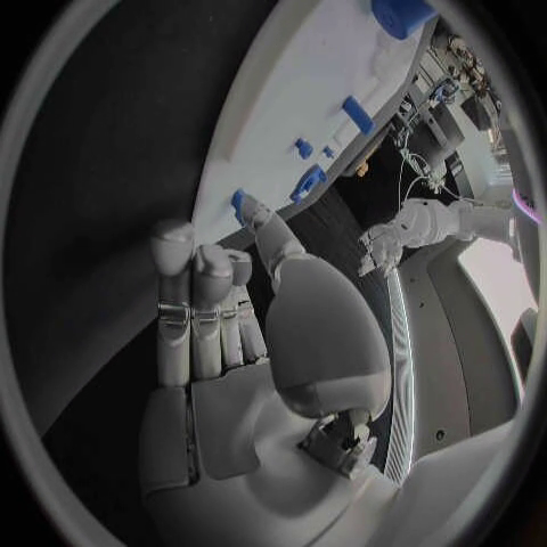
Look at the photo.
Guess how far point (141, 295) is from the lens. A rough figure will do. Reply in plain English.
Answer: 138 mm, roughly.
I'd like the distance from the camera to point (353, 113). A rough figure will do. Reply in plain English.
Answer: 107 mm, roughly.
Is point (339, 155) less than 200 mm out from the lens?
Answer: no
